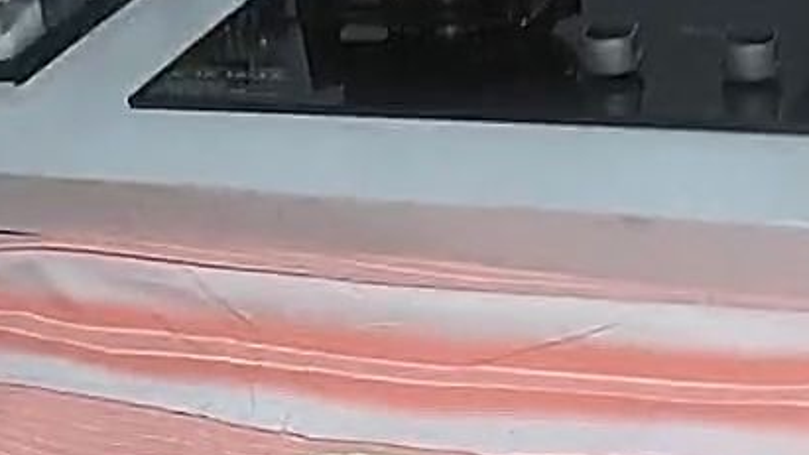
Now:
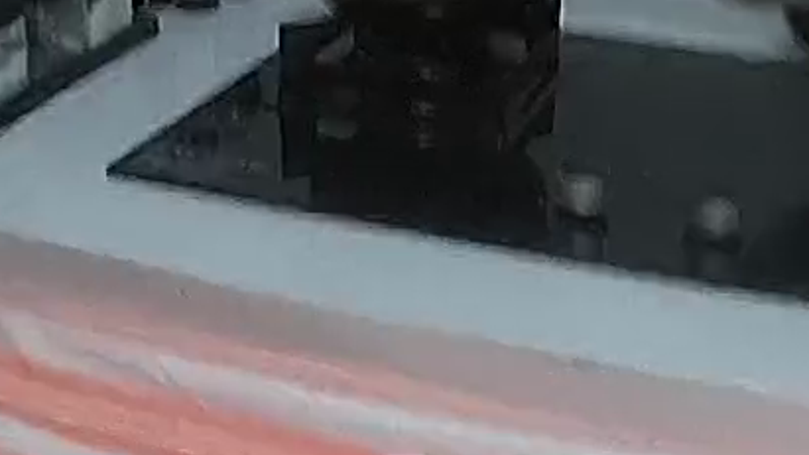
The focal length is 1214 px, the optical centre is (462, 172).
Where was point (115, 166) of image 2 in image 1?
[138, 96]
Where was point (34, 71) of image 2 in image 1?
[49, 20]
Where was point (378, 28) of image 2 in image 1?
out of view
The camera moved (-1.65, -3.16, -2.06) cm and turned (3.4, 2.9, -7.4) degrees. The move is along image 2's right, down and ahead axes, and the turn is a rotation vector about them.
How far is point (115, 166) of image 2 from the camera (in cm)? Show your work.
Same point in image 1: (138, 96)
Lens distortion: too large to triangulate
Estimated depth ~ 85.0 cm
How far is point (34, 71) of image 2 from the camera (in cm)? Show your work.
Same point in image 1: (49, 20)
Lens distortion: too large to triangulate
Estimated depth ~ 97.0 cm
